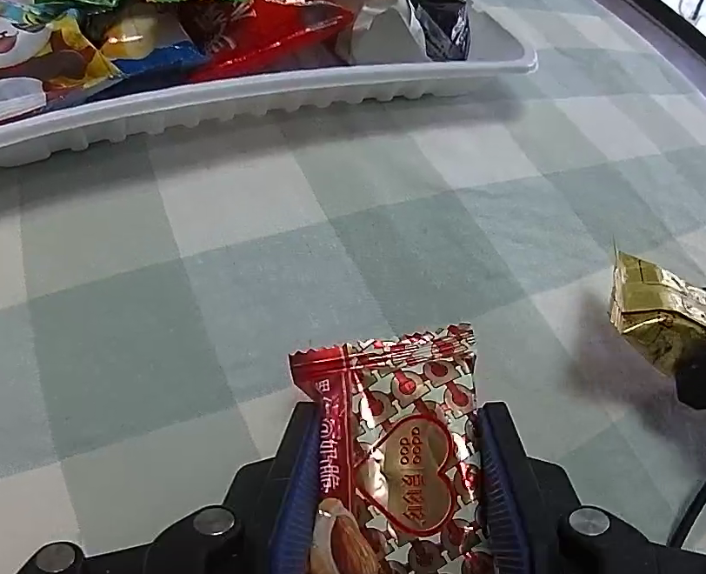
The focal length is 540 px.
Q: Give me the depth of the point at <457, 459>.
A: 11.0 centimetres
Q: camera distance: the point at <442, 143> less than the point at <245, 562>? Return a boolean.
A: false
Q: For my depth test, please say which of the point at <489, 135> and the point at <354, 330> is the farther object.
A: the point at <489, 135>
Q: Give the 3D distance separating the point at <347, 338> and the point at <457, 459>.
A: 6.4 centimetres
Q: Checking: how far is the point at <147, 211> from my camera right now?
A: 17.5 centimetres
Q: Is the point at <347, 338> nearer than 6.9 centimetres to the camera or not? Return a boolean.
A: false
